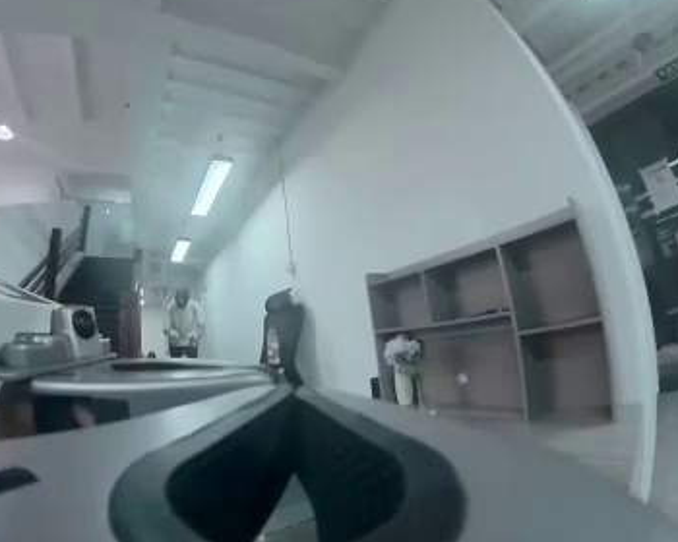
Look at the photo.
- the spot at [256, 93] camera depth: 2.029 m
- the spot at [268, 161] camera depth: 2.777 m
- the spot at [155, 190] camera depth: 2.854 m
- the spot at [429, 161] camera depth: 1.247 m
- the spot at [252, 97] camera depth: 2.056 m
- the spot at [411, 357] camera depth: 1.034 m
